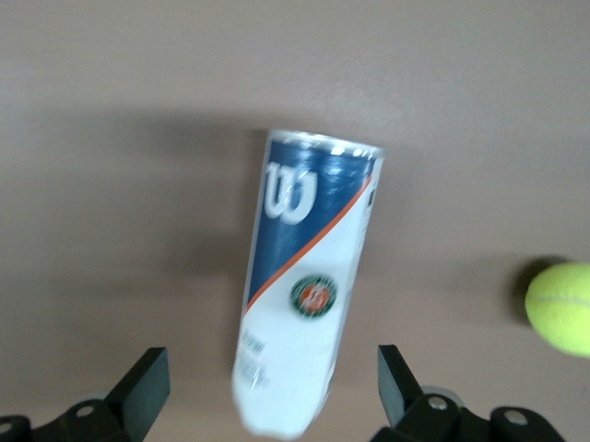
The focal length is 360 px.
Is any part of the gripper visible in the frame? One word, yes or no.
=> Yes
What's the straight distance from the can at (305,304) over to the surface at (202,123)? Measure in cm. Roughly is fine.
=> ~15 cm
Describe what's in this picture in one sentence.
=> A wrist camera view of a blue and white Wilson tennis ball can on a plain greyish-beige surface, with a yellow-green tennis ball at the right edge and two dark gripper fingers at the bottom.
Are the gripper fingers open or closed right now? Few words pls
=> open, fingers apart
